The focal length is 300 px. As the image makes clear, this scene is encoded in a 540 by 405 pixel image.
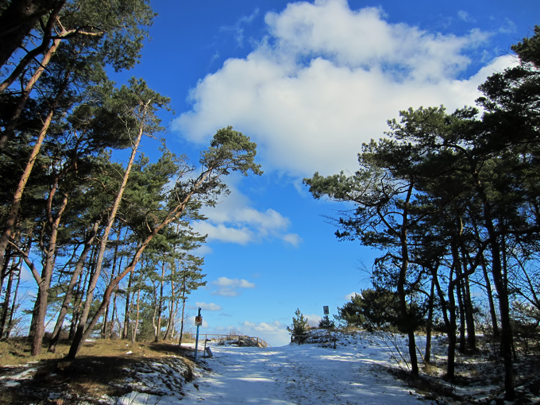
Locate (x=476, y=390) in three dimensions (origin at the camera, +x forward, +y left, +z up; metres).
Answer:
(10.84, -7.51, -6.87)

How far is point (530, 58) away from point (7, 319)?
1061 inches

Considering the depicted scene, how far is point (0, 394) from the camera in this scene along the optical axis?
5582mm

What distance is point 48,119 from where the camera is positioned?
9828mm

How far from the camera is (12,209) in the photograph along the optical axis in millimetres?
8477

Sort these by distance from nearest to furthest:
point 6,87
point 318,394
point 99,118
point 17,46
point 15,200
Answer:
point 17,46
point 6,87
point 15,200
point 318,394
point 99,118

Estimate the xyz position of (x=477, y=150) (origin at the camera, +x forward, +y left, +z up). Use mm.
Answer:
(9148, -6379, 1606)

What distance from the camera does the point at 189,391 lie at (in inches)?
370

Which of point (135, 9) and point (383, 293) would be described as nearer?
point (135, 9)

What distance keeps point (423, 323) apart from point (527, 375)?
4.30m

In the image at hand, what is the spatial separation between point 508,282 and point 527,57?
22.7ft

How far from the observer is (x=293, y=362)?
16.4 meters

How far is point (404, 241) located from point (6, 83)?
13.8 meters

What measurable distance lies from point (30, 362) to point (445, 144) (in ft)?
50.8

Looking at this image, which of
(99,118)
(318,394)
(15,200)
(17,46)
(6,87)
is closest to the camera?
(17,46)

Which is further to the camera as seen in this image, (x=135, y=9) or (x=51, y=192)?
(x=51, y=192)

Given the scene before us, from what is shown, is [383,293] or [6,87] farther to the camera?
[383,293]

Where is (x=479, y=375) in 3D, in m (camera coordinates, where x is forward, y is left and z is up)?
(12.80, -9.03, -7.46)

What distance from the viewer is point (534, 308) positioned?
11453 millimetres

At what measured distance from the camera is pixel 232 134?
14711mm

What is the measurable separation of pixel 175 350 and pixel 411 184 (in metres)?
14.7

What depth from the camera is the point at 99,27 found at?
845 centimetres

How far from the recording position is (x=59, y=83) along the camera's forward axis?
10.4 meters
